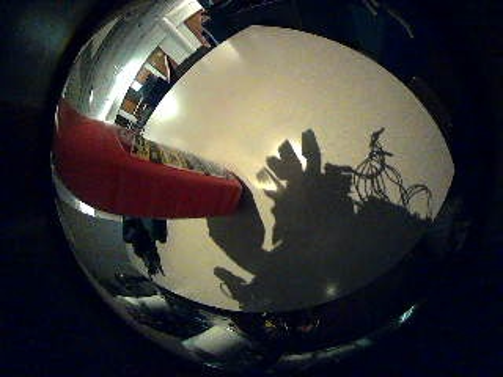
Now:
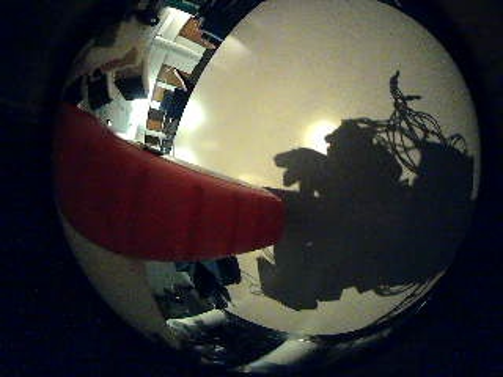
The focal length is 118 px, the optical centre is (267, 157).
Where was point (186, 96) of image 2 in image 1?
[167, 87]
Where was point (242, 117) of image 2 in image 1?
[192, 119]
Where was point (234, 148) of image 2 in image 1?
[182, 137]
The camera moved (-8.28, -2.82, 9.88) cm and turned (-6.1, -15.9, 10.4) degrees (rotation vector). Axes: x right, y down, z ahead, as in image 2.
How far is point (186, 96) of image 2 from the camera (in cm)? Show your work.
Same point in image 1: (167, 87)
Lens distortion: too large to triangulate
Depth by eye ≈ 129.9 cm
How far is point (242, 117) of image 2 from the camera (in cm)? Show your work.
Same point in image 1: (192, 119)
Lens distortion: too large to triangulate
Depth by eye ≈ 17.1 cm
